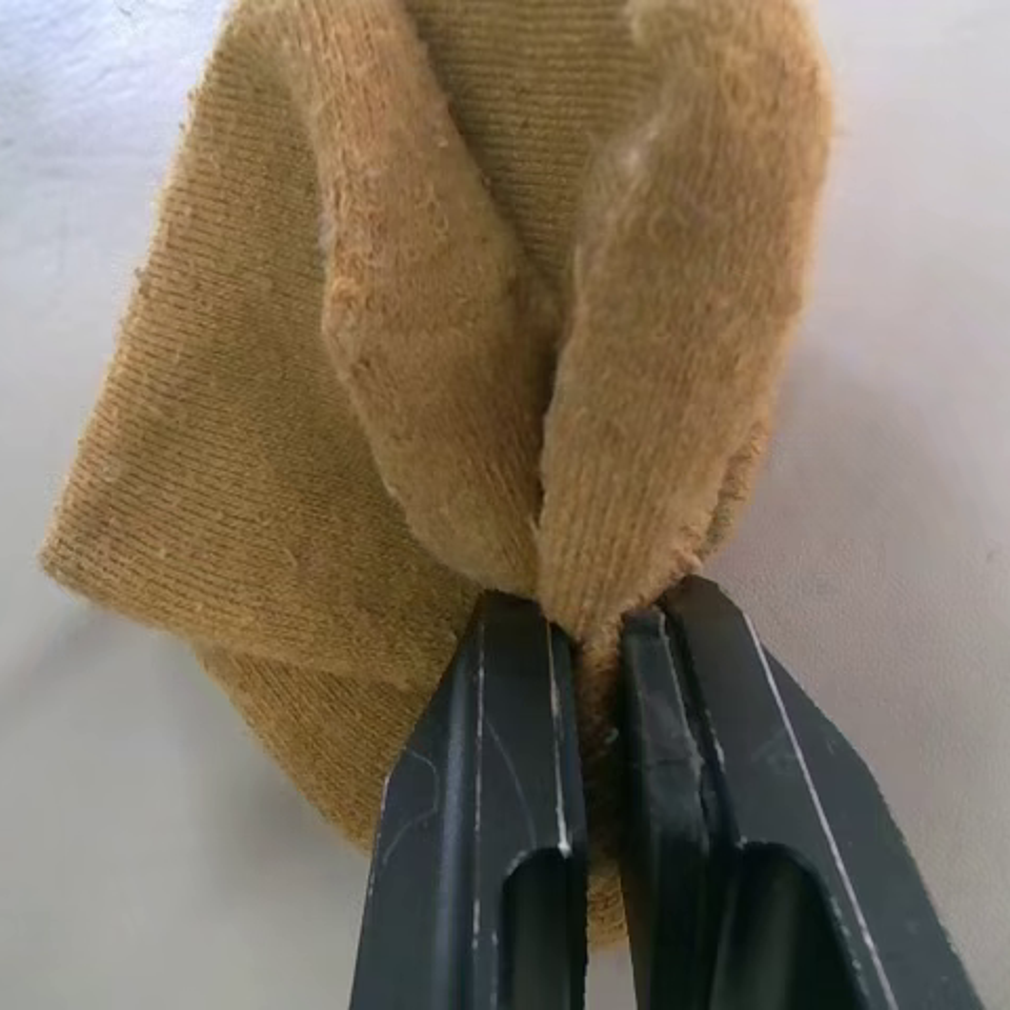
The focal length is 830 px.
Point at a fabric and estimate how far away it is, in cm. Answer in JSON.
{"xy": [461, 314], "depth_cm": 7.6}
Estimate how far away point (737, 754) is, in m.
0.06
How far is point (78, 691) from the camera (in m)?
0.11
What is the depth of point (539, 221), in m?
0.08
